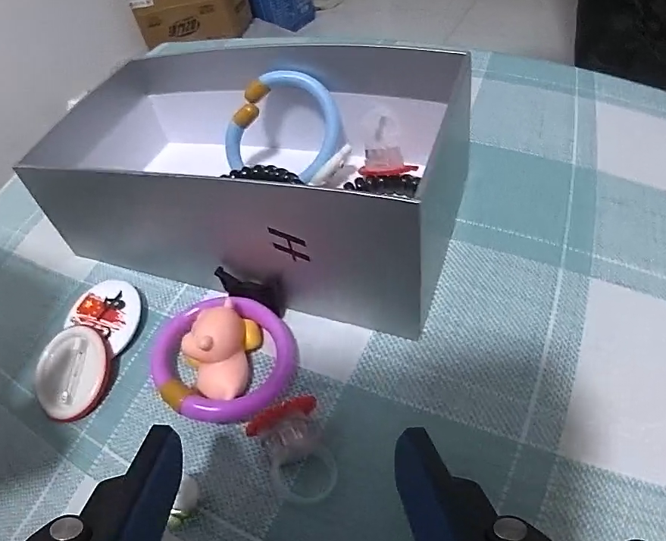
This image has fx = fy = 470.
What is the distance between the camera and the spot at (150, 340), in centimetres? 17.7 centimetres
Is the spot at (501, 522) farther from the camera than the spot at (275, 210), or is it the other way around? the spot at (275, 210)
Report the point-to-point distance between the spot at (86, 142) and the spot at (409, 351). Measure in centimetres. 18.8 centimetres
